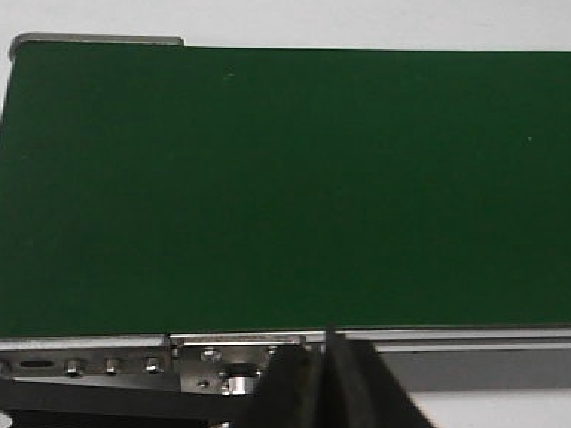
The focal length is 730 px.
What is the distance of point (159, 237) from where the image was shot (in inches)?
11.89

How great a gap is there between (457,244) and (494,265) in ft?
0.06

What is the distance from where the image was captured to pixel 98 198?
1.019 ft

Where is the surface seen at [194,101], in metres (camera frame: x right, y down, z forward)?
(-0.042, -0.052, 0.341)

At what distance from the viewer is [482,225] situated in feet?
1.02

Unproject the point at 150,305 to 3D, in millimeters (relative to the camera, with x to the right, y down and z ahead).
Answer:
(-52, 35, 285)

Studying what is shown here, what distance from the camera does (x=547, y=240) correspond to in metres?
0.31

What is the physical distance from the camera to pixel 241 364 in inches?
11.65

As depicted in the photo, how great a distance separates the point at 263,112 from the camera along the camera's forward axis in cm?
34.0

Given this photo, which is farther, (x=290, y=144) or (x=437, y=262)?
(x=290, y=144)

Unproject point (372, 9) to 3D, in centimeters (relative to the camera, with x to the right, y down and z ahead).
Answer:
(5.8, -13.5, 48.1)

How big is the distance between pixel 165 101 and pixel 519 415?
22.1 centimetres

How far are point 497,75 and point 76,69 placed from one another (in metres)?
0.20

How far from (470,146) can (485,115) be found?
0.84 inches

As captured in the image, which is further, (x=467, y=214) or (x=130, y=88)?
(x=130, y=88)

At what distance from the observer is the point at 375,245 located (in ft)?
1.00

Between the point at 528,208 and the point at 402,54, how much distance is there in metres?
0.10

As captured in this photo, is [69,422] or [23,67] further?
[23,67]

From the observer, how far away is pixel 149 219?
307 mm

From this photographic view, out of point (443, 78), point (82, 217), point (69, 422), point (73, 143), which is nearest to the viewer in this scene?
point (69, 422)

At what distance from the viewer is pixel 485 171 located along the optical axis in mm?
328

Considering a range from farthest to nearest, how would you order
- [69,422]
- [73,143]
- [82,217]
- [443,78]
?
[443,78]
[73,143]
[82,217]
[69,422]

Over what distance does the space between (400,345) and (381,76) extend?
5.36 inches
